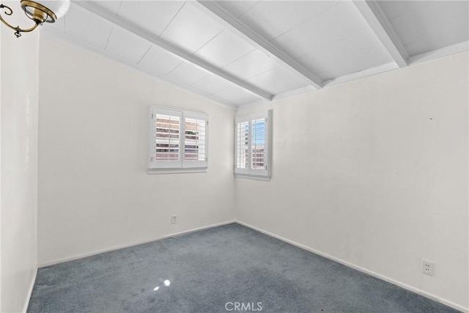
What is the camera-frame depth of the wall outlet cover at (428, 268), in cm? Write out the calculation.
Edges: (428, 260), (428, 275)
Physical size across the view: about 12.6 cm
Size in the image = 275 - 260 = 15 px
Focal length: about 230 px
Distance from the camera = focal length * physical size / size in the image = 230 * 12.6 / 15 = 193.2 cm
